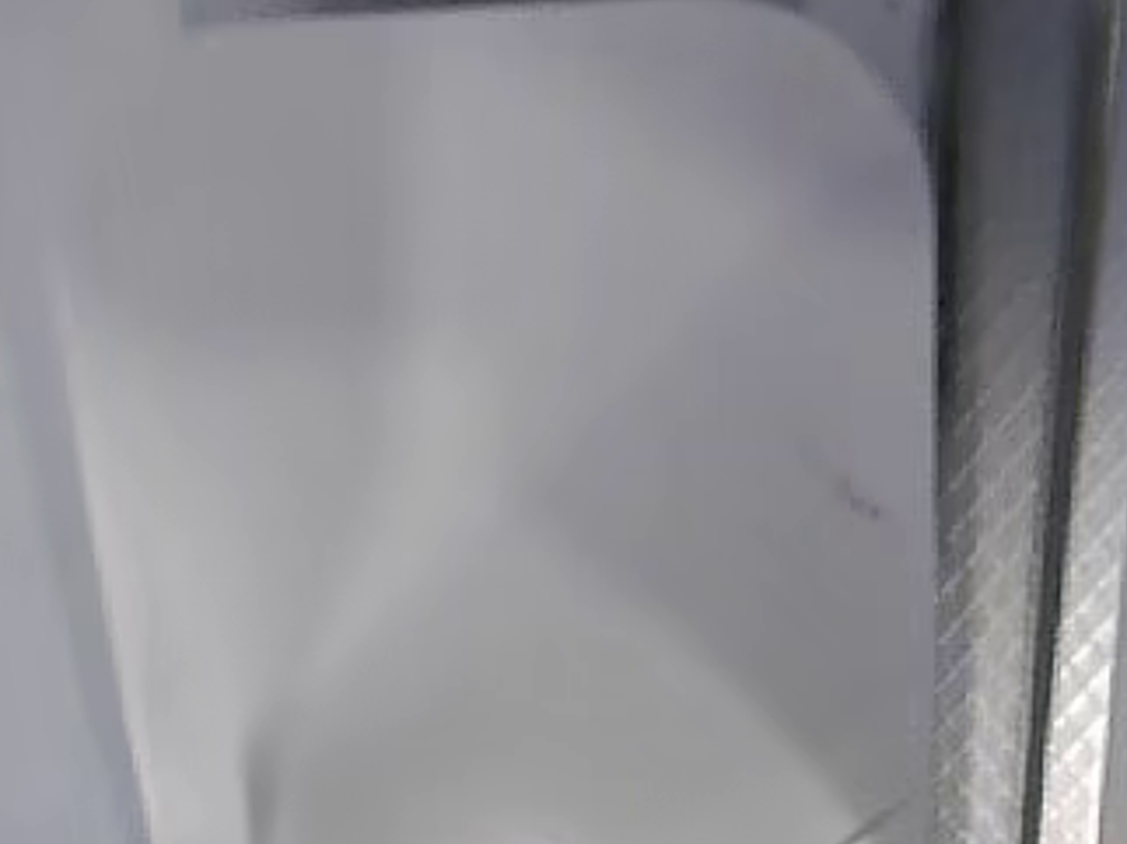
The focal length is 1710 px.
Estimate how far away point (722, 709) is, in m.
0.126
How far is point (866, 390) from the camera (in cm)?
11.8
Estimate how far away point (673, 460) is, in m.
0.120
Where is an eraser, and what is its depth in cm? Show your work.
Location: (544, 726)
Opposite edges: (136, 729), (927, 725)
Apparent size = sqrt((927 - 136)^2 + (729 - 725)^2) = 791 px
Actual size: about 6.0 cm
Distance from the camera = focal length * actual size / apparent size = 1710 * 6.0 / 791 = 13.0 cm
